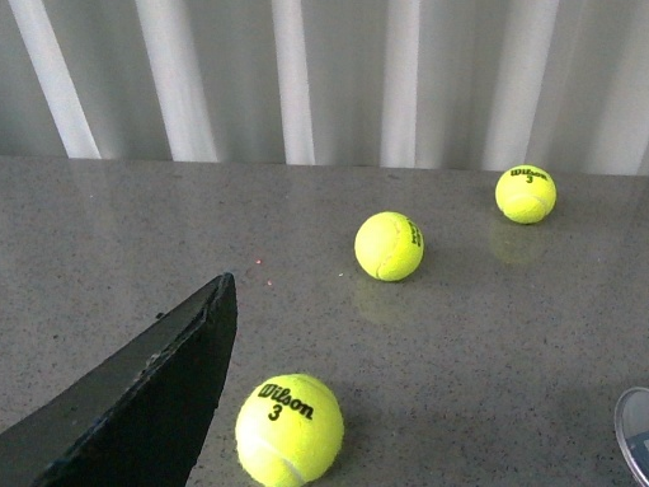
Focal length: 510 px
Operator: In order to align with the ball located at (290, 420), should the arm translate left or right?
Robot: Confirmed: left.
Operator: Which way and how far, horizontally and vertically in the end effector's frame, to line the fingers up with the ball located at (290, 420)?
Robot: Go 7.2 centimetres to the left and 20.9 centimetres down.
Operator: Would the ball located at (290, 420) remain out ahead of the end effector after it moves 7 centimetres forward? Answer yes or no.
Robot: Yes
